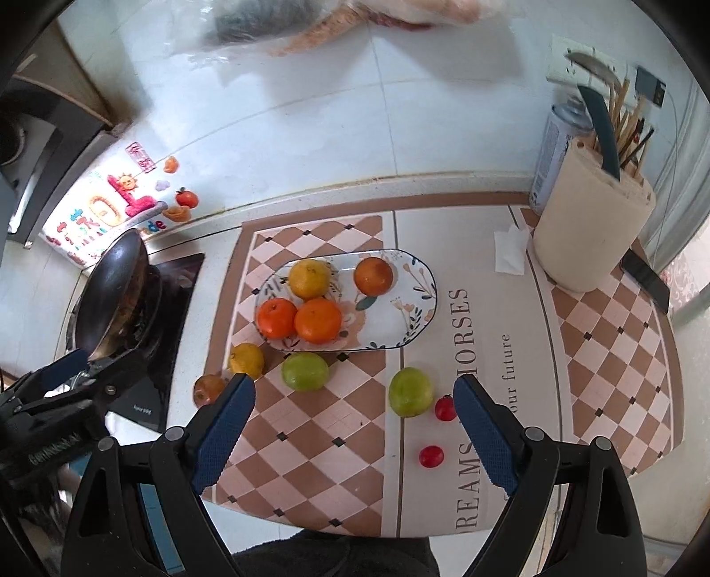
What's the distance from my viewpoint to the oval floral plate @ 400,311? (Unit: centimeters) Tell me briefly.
38.7 cm, roughly.
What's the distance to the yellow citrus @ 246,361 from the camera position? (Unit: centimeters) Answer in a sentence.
It's 36.0 cm away.
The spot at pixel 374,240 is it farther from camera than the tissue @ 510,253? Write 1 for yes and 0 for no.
1
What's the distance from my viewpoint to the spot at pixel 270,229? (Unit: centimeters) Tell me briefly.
Roughly 53.6 cm from the viewpoint.
